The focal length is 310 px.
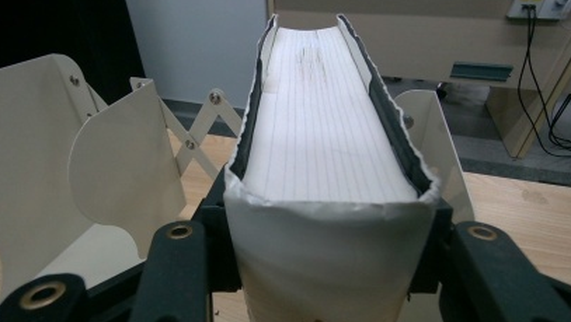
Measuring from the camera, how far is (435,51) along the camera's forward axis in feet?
4.15

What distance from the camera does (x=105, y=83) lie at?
1377 millimetres

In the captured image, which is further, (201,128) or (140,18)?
(140,18)

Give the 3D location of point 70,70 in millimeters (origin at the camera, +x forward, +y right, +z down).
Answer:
(256, -181, -76)

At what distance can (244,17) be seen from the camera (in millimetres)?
1381

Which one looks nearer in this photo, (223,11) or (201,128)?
(201,128)

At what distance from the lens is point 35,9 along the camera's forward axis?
115.8 cm

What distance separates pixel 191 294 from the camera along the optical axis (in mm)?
54

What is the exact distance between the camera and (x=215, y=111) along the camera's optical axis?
0.24 meters

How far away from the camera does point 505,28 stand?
115.5 centimetres

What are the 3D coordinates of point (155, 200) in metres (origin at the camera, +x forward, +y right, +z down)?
(0.265, -0.113, 0.035)

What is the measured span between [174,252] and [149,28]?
172.1 cm

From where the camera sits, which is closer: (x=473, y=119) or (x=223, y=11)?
(x=223, y=11)

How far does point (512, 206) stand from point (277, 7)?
1.26 m

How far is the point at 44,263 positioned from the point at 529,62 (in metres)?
1.58

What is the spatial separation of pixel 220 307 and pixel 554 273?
295mm

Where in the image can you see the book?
(327, 153)

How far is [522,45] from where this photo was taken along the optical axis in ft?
3.85
